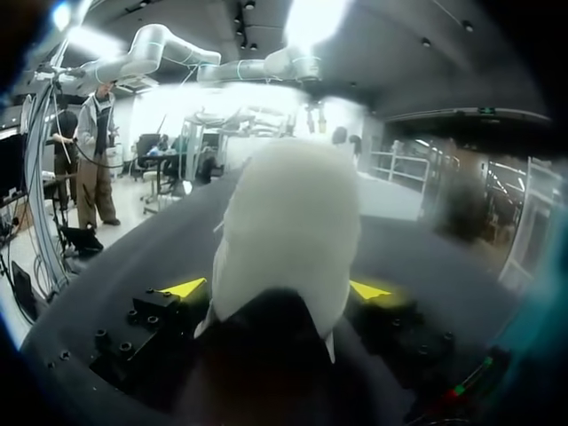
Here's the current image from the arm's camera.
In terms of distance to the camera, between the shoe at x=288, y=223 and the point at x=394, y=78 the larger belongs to the point at x=394, y=78.
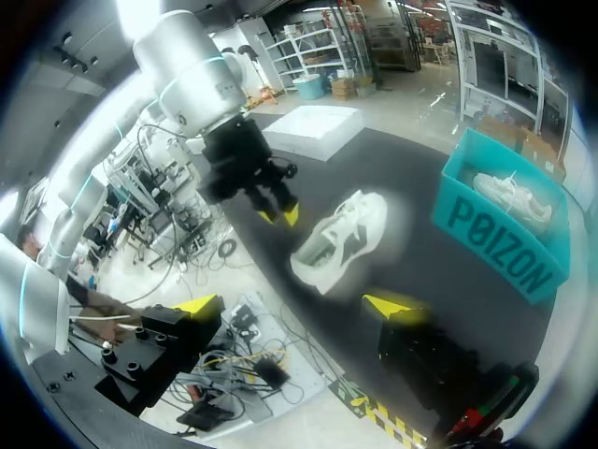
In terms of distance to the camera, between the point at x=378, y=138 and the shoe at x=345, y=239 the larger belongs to the point at x=378, y=138.
